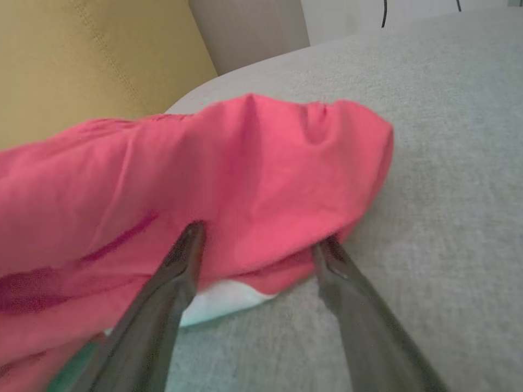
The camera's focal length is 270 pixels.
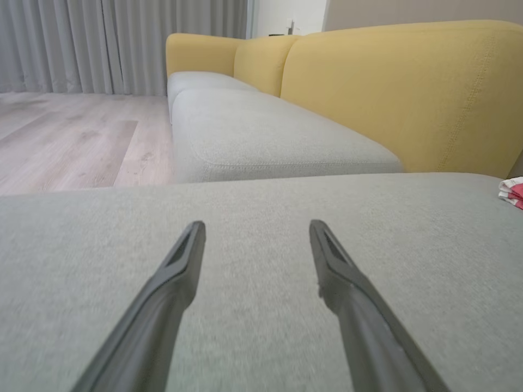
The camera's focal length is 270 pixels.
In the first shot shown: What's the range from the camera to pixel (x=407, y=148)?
Approx. 14.9 centimeters.
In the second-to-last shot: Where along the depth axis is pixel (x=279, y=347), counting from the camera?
Approx. 9.1 centimeters.
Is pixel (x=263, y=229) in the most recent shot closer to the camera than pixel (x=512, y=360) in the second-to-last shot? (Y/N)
N.
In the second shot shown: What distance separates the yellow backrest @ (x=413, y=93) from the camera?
Approx. 73.4 centimeters.
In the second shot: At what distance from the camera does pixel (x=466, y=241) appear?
Approx. 27.2 centimeters.
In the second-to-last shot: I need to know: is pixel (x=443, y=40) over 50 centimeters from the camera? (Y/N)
N.
